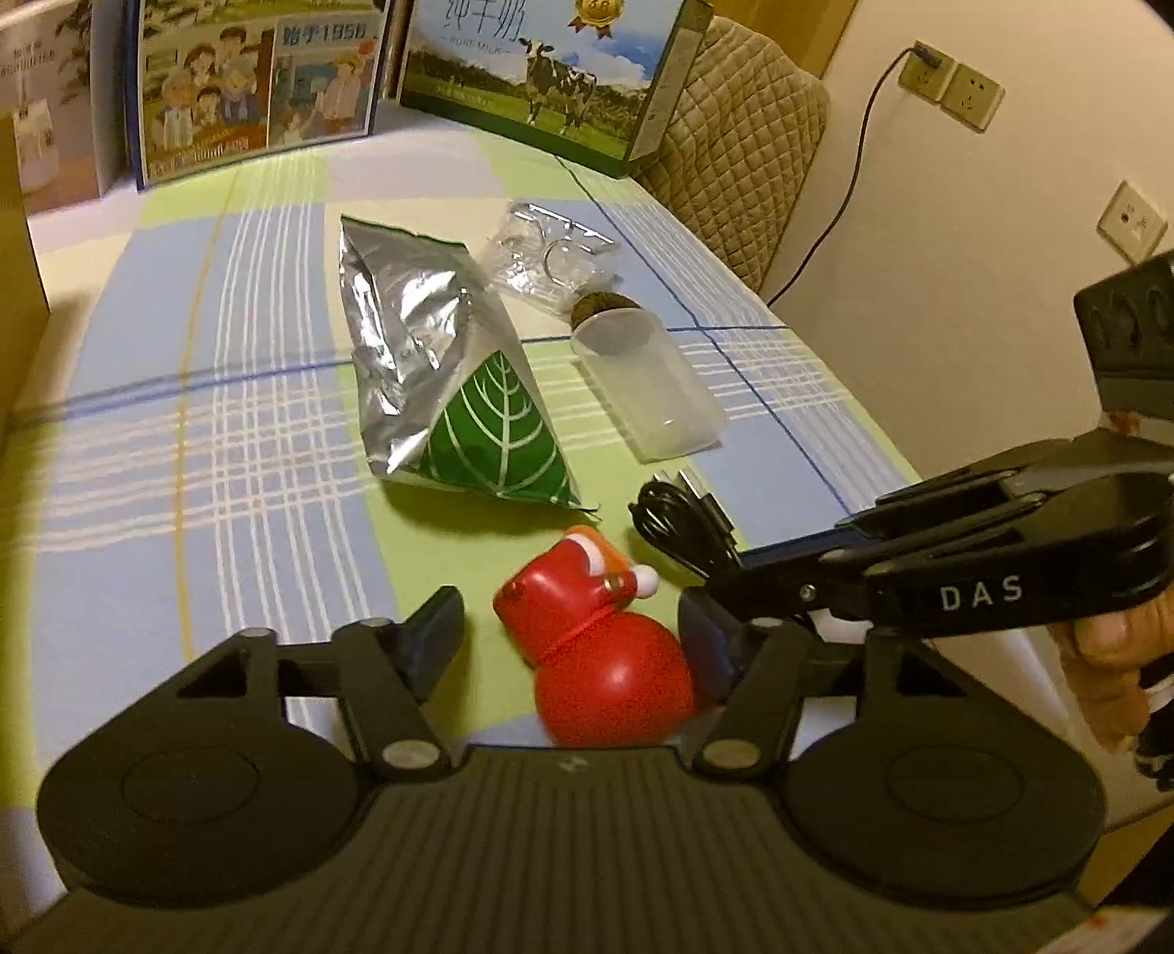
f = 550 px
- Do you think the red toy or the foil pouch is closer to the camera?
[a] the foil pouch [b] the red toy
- [b]
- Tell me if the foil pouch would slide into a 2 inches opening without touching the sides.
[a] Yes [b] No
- [b]
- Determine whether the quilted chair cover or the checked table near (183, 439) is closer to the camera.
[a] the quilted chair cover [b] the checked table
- [b]
